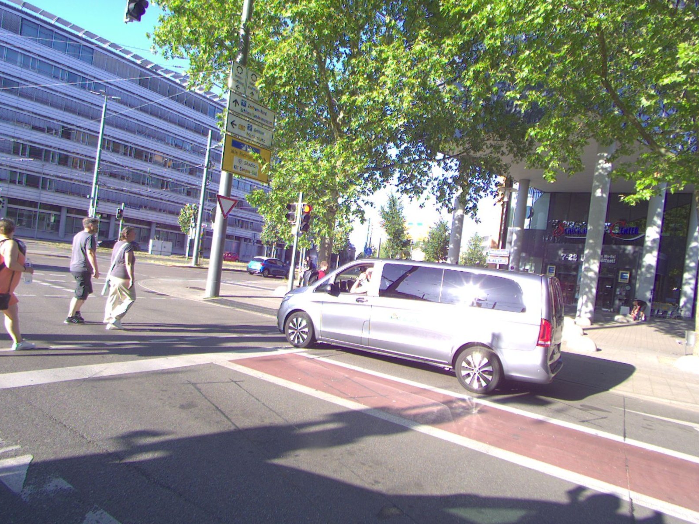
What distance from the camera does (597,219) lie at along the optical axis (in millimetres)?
22734

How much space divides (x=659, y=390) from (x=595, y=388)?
4.04 feet

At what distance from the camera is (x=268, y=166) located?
15.9 meters

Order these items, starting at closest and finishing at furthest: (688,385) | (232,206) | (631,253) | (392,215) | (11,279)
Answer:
1. (11,279)
2. (688,385)
3. (232,206)
4. (631,253)
5. (392,215)

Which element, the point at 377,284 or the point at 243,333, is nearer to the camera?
the point at 377,284

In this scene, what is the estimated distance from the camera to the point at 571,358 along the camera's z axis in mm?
10155

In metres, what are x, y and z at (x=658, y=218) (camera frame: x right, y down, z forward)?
(19.42, -2.64, 27.03)

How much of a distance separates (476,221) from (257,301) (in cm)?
1085

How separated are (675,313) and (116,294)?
34.9 metres

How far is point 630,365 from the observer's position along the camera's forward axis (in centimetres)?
1018

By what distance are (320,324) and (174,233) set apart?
220 ft

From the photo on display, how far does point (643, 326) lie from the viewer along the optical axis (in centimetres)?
2348

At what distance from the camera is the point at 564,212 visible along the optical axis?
39.5m

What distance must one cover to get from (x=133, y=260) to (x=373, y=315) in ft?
14.1

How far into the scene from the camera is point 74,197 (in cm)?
5557

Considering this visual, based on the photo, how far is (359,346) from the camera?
294 inches

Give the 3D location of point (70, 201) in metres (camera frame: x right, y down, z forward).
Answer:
(-35.34, -7.34, 55.17)

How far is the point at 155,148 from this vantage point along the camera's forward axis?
6353cm

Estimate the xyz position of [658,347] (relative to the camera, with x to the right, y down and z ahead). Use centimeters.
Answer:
(1144, 305, 1579)

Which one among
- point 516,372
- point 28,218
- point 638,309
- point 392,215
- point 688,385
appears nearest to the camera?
point 516,372

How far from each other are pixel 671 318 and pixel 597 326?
1431 cm

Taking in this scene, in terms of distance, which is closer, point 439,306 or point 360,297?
point 439,306
